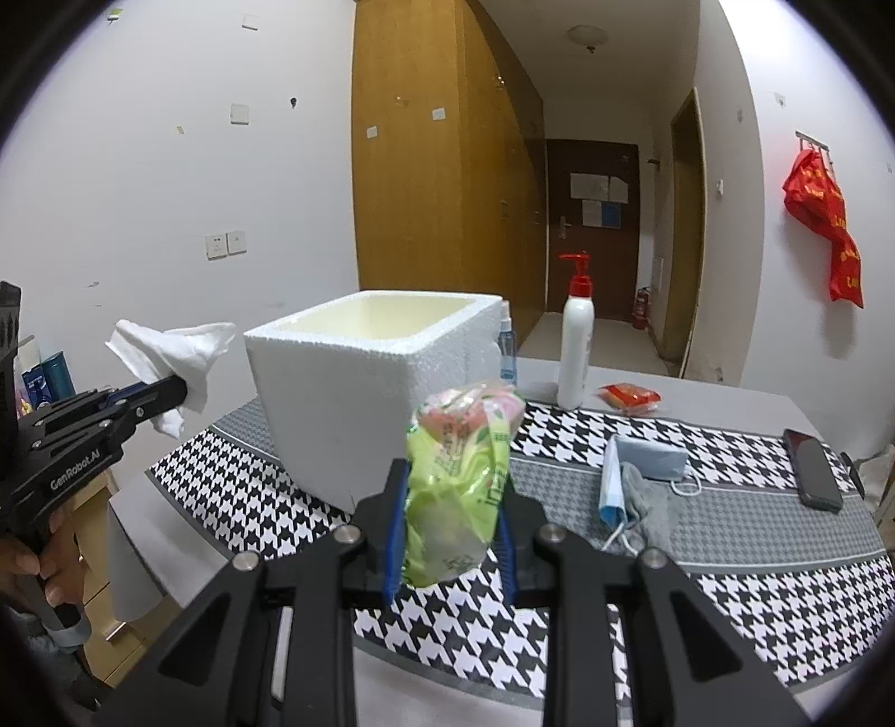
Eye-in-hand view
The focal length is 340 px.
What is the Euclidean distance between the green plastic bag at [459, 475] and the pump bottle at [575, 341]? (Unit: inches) 13.6
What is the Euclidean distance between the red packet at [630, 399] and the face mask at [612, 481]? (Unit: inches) 7.9
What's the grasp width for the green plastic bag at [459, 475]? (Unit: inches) 1.1
